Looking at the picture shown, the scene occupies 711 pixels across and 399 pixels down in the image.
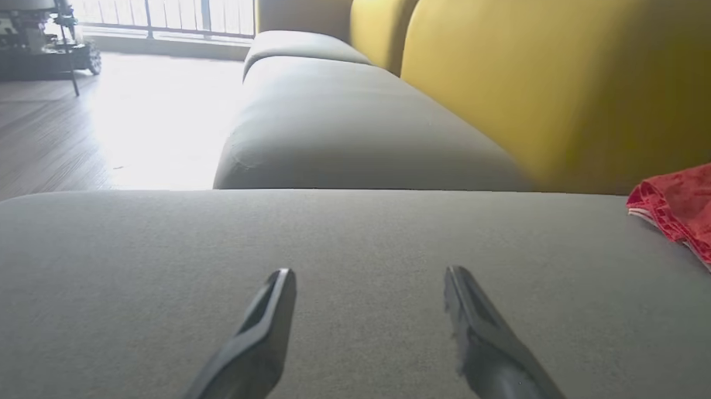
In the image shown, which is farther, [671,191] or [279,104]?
[279,104]

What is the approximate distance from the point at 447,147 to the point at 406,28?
1146 millimetres

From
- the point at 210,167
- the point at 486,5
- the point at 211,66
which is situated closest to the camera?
the point at 486,5

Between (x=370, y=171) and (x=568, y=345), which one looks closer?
(x=568, y=345)

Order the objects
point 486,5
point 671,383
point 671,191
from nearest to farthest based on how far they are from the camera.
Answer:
point 671,383 < point 671,191 < point 486,5

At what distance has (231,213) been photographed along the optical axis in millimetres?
375

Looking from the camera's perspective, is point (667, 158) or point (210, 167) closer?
point (667, 158)

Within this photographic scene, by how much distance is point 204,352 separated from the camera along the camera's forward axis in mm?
214

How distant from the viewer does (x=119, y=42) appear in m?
3.422

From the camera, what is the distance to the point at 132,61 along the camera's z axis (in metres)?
3.083

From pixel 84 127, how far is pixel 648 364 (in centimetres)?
203.8

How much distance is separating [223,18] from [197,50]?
0.390 m

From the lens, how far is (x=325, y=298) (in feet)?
0.864

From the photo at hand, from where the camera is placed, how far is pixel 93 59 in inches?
101.32

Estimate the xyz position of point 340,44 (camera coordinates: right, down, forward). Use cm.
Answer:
(-7.9, -82.7, 214.2)

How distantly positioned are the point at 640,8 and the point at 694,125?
0.737ft

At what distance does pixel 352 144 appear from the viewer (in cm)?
66.3

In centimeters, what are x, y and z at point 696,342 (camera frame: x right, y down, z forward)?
(25.1, 10.4, 25.1)

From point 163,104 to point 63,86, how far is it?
2.140 feet

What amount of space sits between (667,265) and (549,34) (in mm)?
560

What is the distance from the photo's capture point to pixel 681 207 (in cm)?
37.6

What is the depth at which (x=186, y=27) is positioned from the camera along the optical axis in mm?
3607

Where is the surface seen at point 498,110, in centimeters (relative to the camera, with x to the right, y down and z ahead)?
(32.9, -20.3, 88.7)
